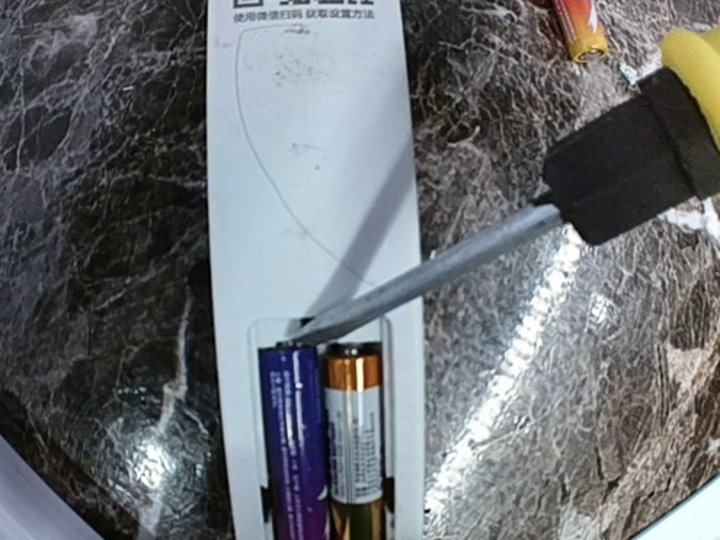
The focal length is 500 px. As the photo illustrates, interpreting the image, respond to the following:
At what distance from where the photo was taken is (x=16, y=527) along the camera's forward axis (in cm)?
7.5

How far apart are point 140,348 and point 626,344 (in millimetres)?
113

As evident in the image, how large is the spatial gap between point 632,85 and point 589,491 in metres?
0.106

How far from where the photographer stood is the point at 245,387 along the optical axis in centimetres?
7.9

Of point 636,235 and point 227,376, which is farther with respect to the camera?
point 636,235

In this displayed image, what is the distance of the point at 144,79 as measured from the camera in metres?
0.099

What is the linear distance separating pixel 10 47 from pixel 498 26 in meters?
0.121

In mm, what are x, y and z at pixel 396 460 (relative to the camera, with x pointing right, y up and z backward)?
(7, -33, -83)

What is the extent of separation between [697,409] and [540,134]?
0.086 meters

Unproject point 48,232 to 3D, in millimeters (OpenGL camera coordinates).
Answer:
(-68, 9, -95)

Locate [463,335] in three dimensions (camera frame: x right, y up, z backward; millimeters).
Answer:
(22, -14, -106)

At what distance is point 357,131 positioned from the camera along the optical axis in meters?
0.080

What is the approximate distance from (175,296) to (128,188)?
0.026 meters

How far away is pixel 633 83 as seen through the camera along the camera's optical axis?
0.115 meters

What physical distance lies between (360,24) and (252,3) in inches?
0.76

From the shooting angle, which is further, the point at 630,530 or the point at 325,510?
the point at 630,530

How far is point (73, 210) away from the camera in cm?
9.6

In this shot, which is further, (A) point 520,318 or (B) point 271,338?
(A) point 520,318

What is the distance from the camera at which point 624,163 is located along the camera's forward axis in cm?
4.5

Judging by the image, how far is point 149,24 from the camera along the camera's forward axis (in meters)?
0.100

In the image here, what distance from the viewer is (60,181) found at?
0.316ft
